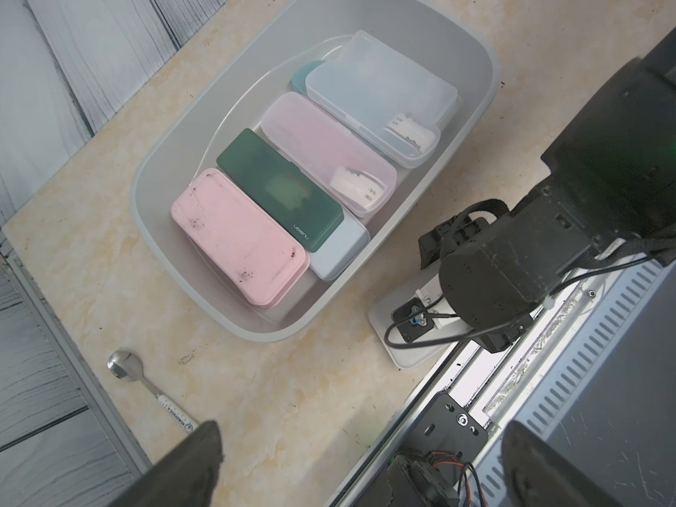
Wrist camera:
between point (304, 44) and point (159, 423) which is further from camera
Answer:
point (304, 44)
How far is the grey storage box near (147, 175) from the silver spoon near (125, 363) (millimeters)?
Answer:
250 mm
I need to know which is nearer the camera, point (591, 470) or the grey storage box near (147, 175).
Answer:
point (591, 470)
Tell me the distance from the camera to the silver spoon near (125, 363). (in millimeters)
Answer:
410 mm
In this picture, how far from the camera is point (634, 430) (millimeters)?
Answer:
291 mm
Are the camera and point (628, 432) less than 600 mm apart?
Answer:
yes
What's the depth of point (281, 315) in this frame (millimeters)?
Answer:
380 mm
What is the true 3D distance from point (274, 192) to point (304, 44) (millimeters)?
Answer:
248 mm
